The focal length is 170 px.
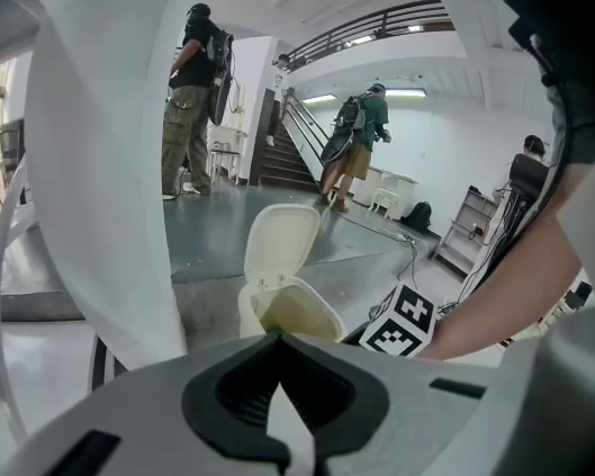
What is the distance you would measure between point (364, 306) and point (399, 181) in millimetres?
2584

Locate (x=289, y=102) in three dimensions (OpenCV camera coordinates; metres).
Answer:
(-0.128, -3.611, 3.905)

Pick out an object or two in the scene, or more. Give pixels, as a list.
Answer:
- bin (297,310)

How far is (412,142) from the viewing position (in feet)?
9.38

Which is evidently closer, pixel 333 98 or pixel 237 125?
pixel 237 125

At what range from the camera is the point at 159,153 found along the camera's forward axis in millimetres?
334

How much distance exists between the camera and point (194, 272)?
54.1 centimetres

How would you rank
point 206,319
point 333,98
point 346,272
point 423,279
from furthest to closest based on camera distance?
point 333,98 > point 423,279 > point 346,272 > point 206,319

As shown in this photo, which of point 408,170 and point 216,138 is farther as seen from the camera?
point 408,170

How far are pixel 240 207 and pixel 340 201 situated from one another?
1416 millimetres

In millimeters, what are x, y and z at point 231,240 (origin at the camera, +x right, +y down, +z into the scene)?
(-340, 9, 827)

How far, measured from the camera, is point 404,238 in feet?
5.89

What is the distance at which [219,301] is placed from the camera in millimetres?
615

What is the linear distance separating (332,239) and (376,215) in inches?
75.97

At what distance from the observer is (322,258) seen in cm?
90.6

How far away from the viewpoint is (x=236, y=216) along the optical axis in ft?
3.72

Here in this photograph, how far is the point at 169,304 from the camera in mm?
400

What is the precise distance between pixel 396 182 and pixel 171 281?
11.501 ft
